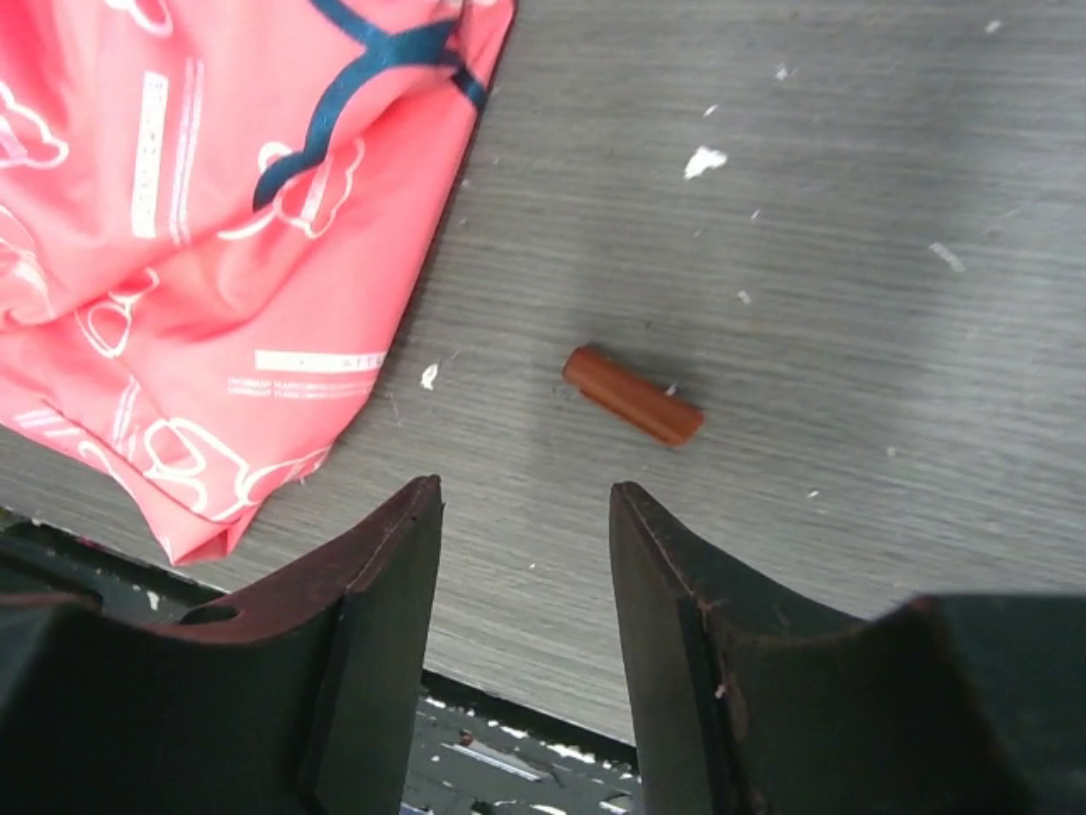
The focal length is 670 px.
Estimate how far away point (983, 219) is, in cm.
15.8
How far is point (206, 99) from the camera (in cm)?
17.8
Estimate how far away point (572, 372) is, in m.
0.20
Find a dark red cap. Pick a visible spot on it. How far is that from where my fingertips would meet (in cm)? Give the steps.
Where the fingertips would meet: at (524, 495), depth ≈ 14.9 cm
Dark red cap: at (633, 394), depth ≈ 19.0 cm
Forward = object depth - fingertip depth = 19.0 - 14.9 = 4.1 cm
Right of the fingertips ≈ 3.1 cm
Down from the fingertips ≈ -2.4 cm
Distance = sqrt(forward^2 + right^2 + down^2) = sqrt(4.1^2 + 3.1^2 + (-2.4)^2) = 5.7 cm
